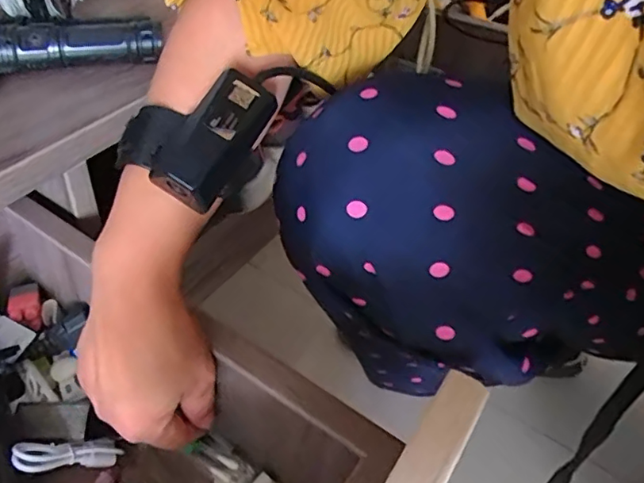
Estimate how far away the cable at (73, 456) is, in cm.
34.6
